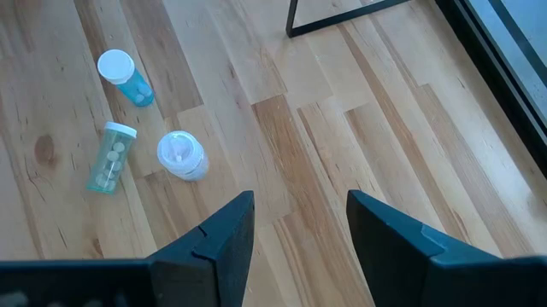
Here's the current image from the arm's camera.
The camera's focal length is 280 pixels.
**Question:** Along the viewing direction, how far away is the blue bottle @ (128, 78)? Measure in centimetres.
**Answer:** 22.7

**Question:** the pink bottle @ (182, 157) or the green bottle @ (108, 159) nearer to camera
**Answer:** pink bottle

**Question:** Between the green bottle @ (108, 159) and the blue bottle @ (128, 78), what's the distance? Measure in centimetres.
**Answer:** 7.9

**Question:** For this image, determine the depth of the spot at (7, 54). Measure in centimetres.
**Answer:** 27.6

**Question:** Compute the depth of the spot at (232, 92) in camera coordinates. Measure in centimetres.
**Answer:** 29.3

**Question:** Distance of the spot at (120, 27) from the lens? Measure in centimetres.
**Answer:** 29.6

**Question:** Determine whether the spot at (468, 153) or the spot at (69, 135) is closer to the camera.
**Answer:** spot at (69, 135)

